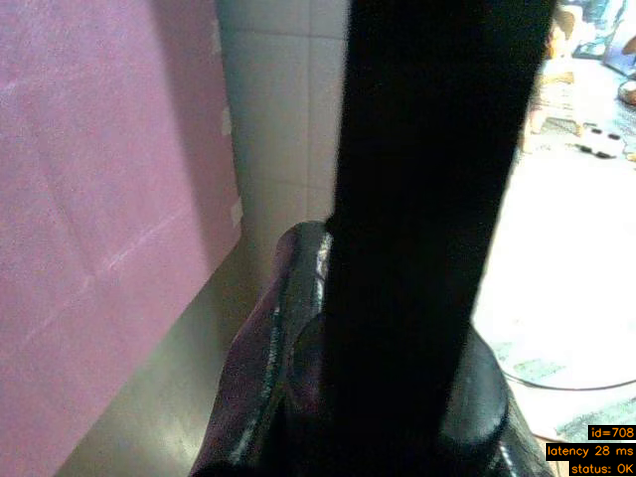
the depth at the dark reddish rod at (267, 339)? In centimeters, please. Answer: 6.6
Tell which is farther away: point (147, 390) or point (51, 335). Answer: point (147, 390)
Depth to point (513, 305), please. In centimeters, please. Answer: 113.0
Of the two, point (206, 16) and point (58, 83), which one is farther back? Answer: point (206, 16)
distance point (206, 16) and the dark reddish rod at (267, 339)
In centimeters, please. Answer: 45.2
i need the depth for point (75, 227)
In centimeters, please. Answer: 30.7
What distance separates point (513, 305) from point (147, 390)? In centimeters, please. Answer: 99.9
